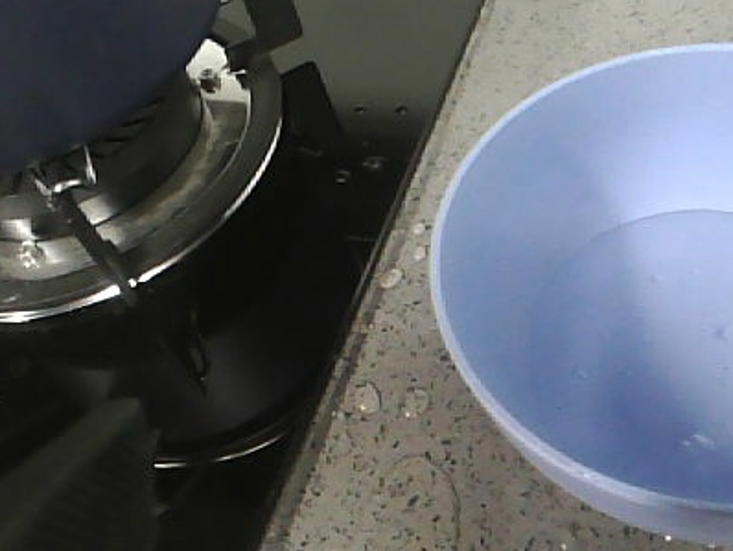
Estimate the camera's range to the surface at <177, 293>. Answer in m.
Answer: Roughly 0.345 m
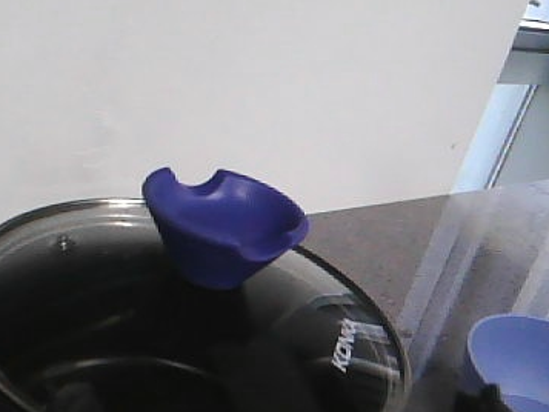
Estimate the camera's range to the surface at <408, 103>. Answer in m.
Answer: Roughly 0.767 m
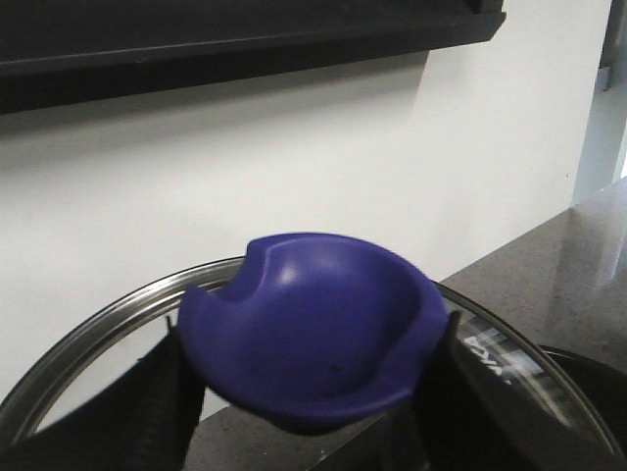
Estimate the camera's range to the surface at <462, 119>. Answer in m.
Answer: Roughly 0.538 m
